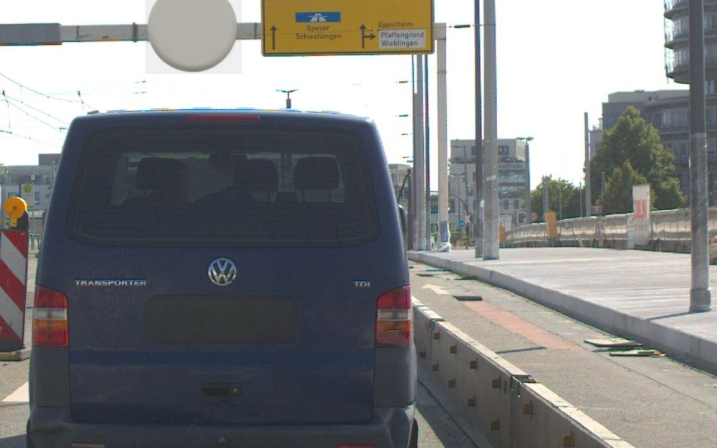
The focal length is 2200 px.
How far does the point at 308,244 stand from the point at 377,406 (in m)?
0.78

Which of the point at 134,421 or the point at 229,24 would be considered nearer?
the point at 134,421

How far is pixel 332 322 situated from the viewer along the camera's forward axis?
32.3 ft

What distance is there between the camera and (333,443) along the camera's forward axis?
32.1 feet

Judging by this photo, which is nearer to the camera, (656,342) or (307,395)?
(307,395)

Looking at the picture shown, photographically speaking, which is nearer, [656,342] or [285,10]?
[656,342]

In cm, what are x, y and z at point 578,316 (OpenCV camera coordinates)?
(299, 125, 3015)

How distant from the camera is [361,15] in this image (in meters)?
74.1

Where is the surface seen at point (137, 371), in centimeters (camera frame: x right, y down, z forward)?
(-99, 65, 980)

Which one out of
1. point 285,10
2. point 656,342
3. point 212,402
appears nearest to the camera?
point 212,402

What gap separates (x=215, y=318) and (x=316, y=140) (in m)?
0.92

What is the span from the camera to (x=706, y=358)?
2217cm

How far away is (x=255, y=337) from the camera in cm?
988

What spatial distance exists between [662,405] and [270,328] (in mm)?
7044

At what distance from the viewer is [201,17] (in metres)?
74.0

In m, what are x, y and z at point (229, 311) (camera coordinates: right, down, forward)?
(-0.58, 0.39, 9.82)

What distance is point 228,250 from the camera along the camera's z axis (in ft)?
32.3

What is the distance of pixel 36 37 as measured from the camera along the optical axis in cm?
7417

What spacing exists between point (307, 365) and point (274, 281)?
1.31 ft

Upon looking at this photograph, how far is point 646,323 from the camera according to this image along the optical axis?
84.9 feet

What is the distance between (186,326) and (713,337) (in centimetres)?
1267

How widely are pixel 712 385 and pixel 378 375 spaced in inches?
386

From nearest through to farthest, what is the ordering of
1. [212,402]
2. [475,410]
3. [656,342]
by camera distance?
[212,402], [475,410], [656,342]
